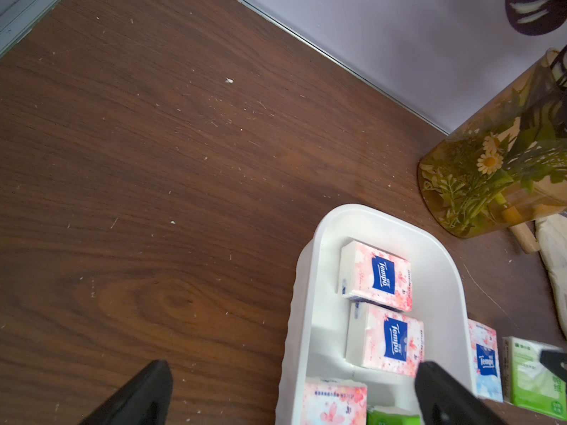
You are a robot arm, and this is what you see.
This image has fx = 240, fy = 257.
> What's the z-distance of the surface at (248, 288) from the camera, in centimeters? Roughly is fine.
21 cm from the camera.
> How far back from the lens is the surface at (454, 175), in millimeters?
It's roughly 314 mm from the lens.
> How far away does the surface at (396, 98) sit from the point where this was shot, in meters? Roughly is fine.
Around 0.44 m.
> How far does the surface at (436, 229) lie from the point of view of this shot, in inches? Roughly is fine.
That's 13 in.
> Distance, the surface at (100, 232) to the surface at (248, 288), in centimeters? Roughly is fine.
Approximately 12 cm.
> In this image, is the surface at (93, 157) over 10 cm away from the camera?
yes
